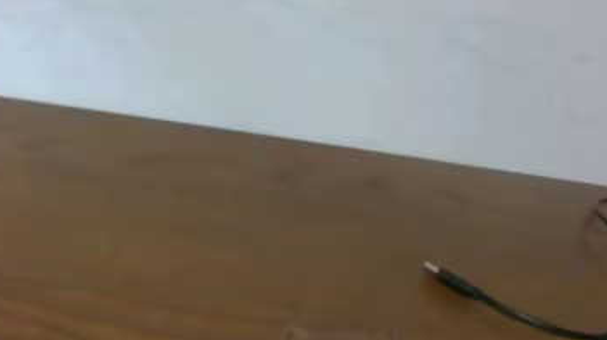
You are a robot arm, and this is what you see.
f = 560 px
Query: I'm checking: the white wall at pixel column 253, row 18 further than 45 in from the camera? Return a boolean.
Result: False
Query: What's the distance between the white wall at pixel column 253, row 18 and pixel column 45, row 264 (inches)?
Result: ~12.7 in
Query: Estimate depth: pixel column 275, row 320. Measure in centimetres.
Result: ~35.6 cm
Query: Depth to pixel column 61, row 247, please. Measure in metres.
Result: ~0.381 m
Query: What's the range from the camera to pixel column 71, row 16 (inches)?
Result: ~22.2 in
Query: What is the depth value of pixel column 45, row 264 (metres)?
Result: ~0.361 m
